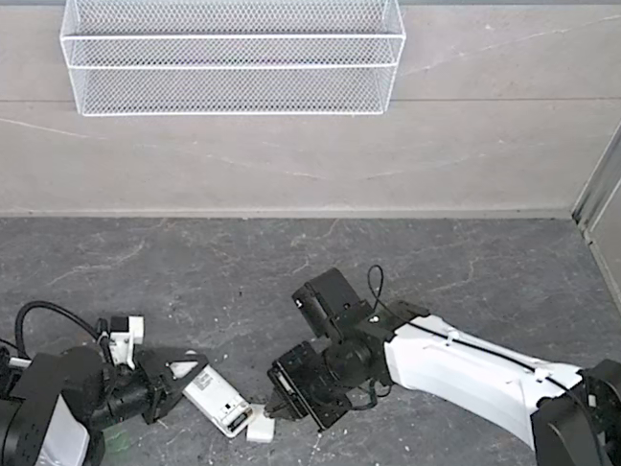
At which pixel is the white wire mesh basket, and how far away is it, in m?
(117, 62), 0.955 m
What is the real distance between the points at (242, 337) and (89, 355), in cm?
29.7
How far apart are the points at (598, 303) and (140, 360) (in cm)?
74.9
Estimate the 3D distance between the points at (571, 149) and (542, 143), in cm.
5.7
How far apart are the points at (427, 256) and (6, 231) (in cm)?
72.8
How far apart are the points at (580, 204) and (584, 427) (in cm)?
87.0
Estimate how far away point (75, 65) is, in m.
0.893
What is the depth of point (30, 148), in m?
1.155
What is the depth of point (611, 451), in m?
0.548
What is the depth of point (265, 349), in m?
1.061
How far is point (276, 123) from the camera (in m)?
1.116
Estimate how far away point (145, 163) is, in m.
1.181
